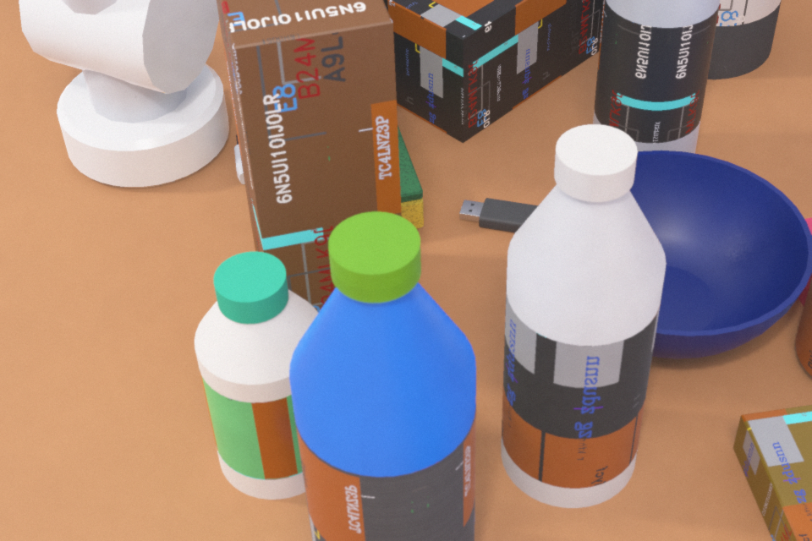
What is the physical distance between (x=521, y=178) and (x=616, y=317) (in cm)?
26.3

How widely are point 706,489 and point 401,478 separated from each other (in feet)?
0.645

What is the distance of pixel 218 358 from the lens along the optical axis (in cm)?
53.3

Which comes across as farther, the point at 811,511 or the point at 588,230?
the point at 811,511

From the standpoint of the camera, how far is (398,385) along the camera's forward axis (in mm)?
427

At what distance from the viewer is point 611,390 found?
20.62 inches

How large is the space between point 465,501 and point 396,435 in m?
0.068

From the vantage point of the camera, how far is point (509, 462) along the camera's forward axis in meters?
0.585

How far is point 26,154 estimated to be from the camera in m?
0.776

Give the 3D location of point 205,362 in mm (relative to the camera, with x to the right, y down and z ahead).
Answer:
(-85, 39, 538)

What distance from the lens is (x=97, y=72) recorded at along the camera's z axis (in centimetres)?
71.7

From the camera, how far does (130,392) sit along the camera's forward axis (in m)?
0.636

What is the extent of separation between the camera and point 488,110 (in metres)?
0.772

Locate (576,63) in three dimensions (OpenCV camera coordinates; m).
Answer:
(0.110, -0.133, 0.820)

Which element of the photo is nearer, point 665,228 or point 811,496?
point 811,496

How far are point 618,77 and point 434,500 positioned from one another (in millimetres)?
306

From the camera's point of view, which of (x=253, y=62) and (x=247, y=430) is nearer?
(x=253, y=62)
